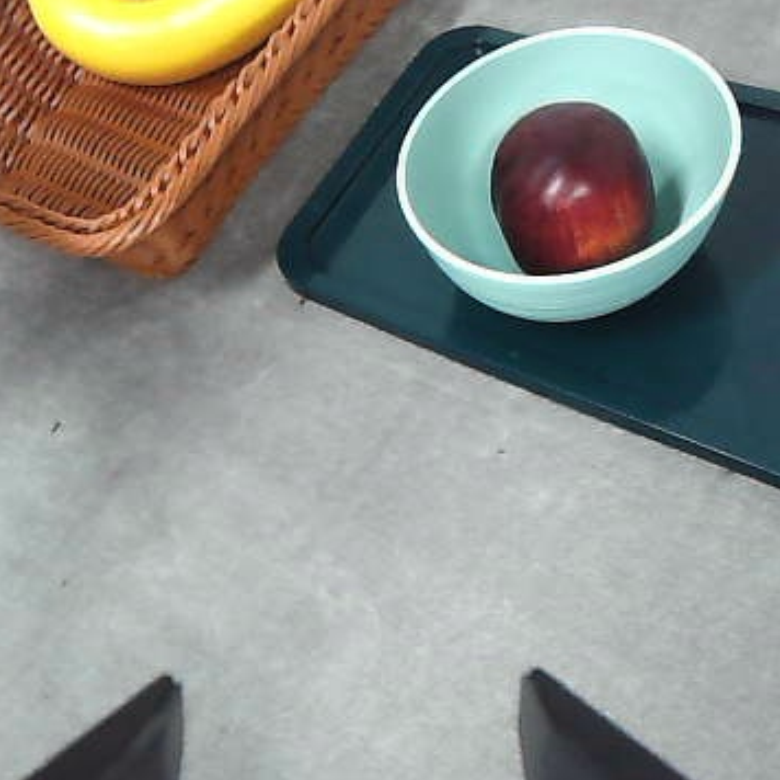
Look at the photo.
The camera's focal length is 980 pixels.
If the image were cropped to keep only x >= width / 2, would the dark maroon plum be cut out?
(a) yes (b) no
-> b
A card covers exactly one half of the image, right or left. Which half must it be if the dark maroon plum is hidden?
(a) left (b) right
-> b
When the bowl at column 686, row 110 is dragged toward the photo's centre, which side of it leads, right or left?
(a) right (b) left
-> b
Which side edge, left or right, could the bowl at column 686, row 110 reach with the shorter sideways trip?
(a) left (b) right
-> b
